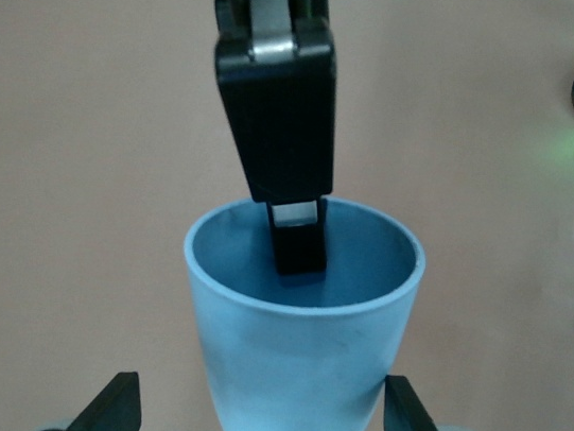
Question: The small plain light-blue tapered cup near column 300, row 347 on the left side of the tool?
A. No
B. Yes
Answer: A. No

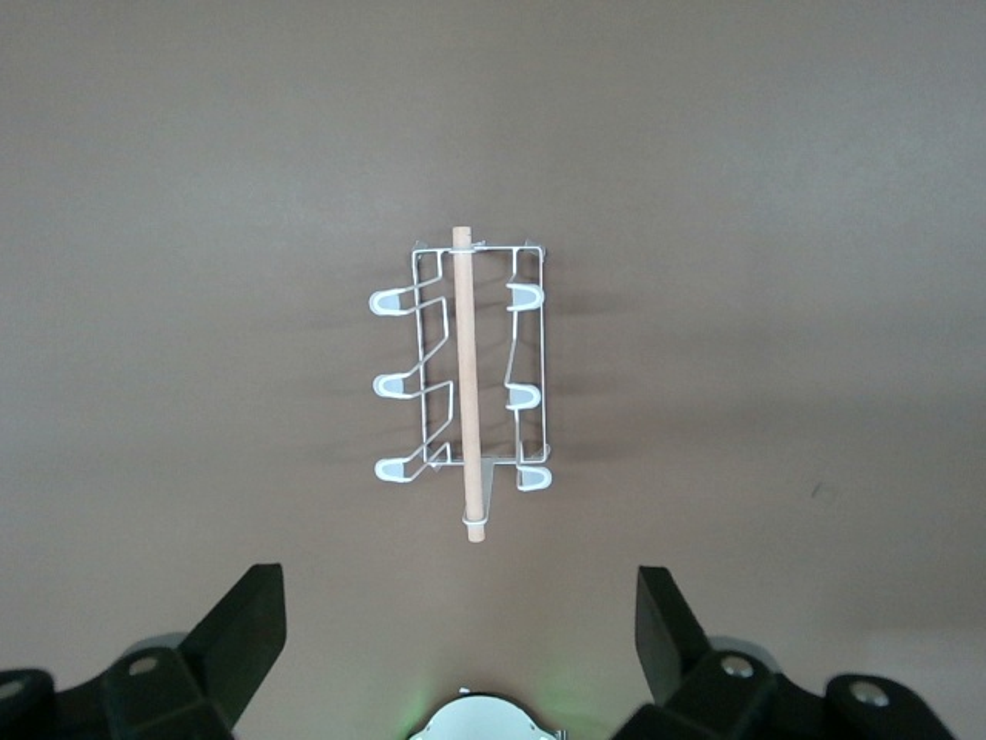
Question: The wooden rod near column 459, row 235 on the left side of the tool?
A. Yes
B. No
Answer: A. Yes

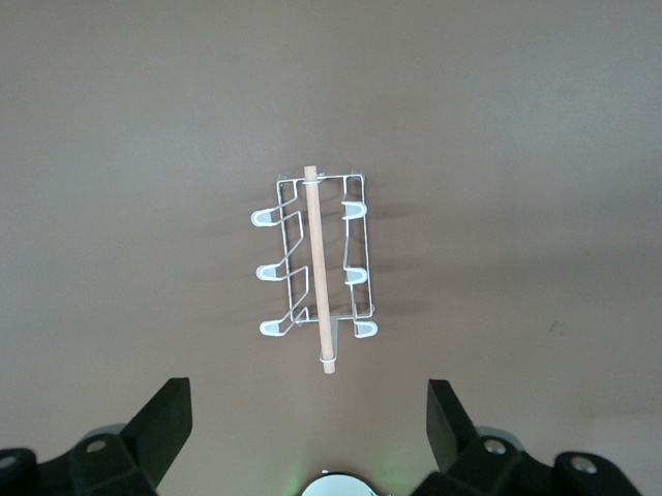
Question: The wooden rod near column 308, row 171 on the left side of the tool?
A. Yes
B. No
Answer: A. Yes

